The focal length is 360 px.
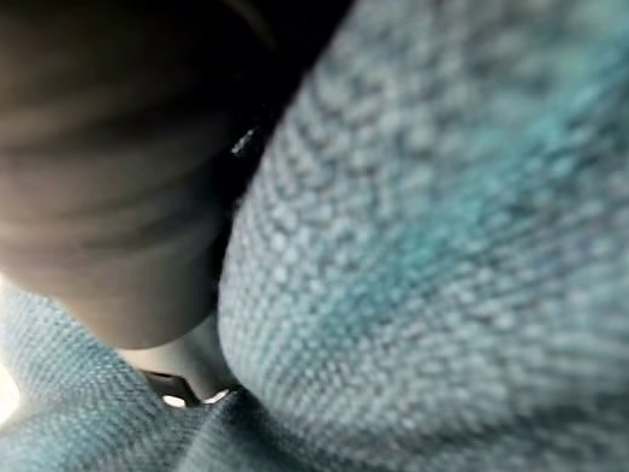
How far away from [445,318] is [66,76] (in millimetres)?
56

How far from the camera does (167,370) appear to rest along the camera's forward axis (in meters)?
0.076

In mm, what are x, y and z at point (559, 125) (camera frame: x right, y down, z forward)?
(27, -12, 42)

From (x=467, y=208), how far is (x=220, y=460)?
61 mm

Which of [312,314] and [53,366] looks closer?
[312,314]

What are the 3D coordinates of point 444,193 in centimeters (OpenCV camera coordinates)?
(1.6, -0.5, 4.7)

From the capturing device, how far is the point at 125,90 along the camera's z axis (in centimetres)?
4.5

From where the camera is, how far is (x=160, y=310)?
0.067 metres

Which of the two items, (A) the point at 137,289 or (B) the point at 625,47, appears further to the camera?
(A) the point at 137,289

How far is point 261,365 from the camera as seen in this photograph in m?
0.064

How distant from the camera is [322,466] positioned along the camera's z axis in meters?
0.063

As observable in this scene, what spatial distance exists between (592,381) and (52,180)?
7.0cm

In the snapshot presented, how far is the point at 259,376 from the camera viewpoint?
6.5 centimetres

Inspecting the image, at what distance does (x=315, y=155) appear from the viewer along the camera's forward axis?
5.1 cm

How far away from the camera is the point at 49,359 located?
3.08 inches

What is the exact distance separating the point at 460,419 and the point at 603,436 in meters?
0.015

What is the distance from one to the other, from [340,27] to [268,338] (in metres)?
0.048

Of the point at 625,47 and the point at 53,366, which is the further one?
the point at 53,366

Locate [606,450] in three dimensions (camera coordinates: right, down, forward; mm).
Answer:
(33, 24, 42)

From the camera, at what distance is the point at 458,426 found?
0.171 feet

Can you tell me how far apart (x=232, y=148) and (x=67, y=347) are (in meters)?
0.060
